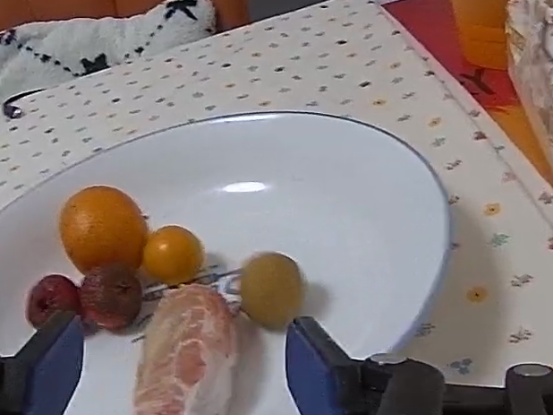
Packing a shelf left to right in the order shown in the photo, does the small red fruit at (109, 293) go in after or before the kiwi?
before

If the camera pans right, does the small red fruit at (109, 293) leave the frame later or earlier than whatever is at the centre right now?
earlier

